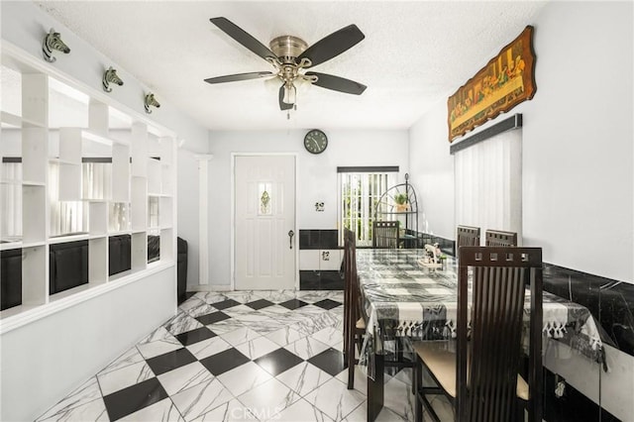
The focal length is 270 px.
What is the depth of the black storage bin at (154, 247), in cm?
382.0
